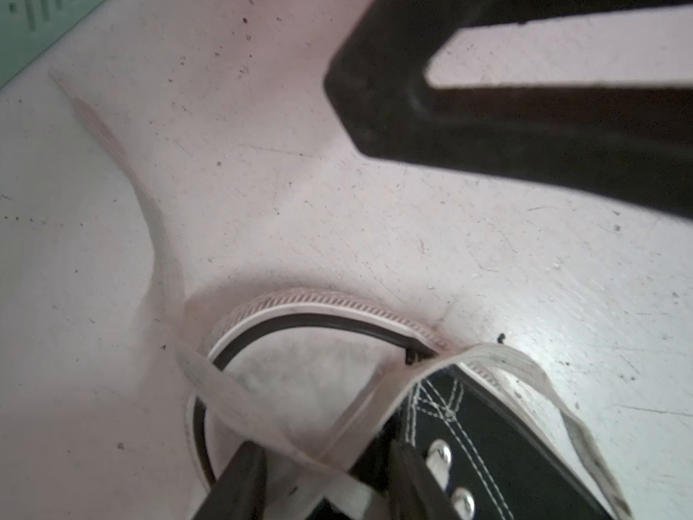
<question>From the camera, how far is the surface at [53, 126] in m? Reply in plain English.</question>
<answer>I'd estimate 0.136 m.</answer>
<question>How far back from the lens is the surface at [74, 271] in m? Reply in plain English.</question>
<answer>About 0.130 m from the camera.</answer>
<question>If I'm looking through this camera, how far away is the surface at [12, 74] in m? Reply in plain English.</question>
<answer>Its depth is about 0.134 m.</answer>
